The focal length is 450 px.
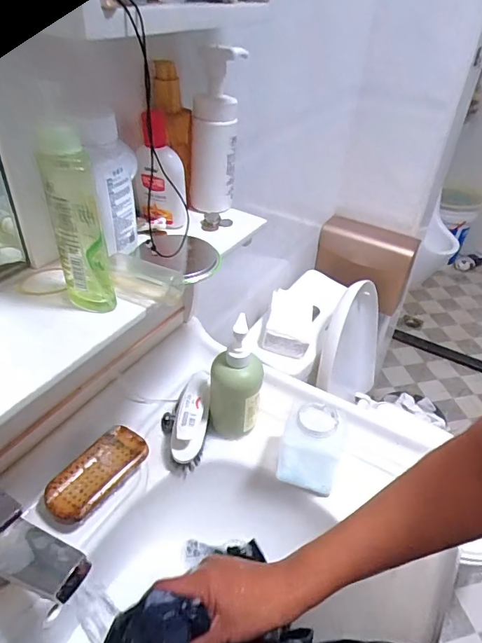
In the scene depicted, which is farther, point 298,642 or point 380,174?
point 380,174

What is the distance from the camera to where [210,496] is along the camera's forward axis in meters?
0.620

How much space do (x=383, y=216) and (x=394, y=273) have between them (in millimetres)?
350

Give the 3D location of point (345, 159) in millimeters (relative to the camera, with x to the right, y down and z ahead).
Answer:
(282, -436, 1205)

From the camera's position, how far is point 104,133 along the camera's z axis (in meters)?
0.373

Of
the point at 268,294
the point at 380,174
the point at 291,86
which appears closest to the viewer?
the point at 291,86

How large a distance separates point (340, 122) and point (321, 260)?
0.340m

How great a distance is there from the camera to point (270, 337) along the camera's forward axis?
872 millimetres

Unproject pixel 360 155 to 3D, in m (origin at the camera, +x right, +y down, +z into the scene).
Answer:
(0.329, -0.457, 1.236)

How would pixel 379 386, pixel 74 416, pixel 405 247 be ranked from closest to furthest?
pixel 74 416
pixel 405 247
pixel 379 386

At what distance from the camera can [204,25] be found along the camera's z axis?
1.120 feet

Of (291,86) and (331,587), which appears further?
(291,86)

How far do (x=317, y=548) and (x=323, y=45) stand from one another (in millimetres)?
744

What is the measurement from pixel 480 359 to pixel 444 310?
43.4 cm

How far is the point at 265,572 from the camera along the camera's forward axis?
0.402 meters

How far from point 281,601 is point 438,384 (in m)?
1.734

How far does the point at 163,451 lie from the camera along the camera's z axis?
624 millimetres

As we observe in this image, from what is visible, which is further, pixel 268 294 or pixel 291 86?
pixel 268 294

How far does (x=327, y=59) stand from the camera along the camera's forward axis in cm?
79.7

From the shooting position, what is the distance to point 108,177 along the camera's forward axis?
0.392 m

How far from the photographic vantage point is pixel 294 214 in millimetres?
1261

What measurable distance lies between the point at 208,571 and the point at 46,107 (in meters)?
0.393

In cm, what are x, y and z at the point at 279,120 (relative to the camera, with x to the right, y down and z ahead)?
(7.1, -36.9, 82.3)
